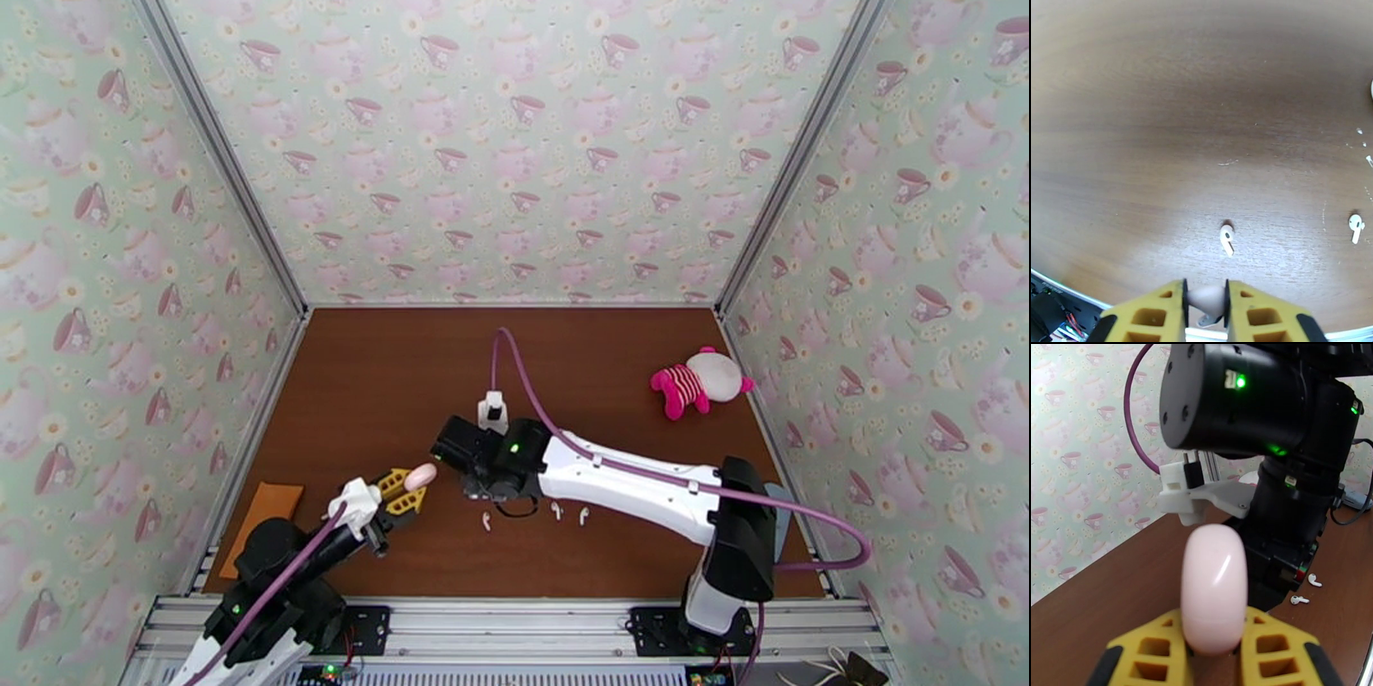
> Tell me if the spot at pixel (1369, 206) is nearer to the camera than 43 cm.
yep
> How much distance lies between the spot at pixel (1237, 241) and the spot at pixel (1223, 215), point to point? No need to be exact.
approximately 3 cm
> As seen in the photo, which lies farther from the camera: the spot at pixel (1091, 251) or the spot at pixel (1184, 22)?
the spot at pixel (1091, 251)
